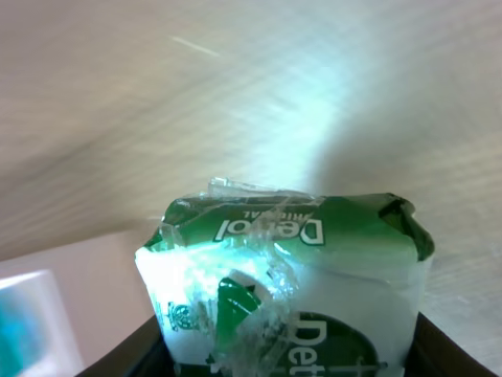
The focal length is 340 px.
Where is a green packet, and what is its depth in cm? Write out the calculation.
Location: (282, 271)
Edges: (142, 276), (423, 286)
Span in the image = √((423 − 142)² + (286 − 276)²) = 281 px
Actual span ≈ 5.1 cm
Distance from the camera = focal length × actual span ÷ span in the image = 340 × 5.1 ÷ 281 = 6.2 cm
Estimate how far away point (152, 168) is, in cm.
28.4
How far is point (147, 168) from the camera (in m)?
0.285
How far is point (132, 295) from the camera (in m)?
0.299
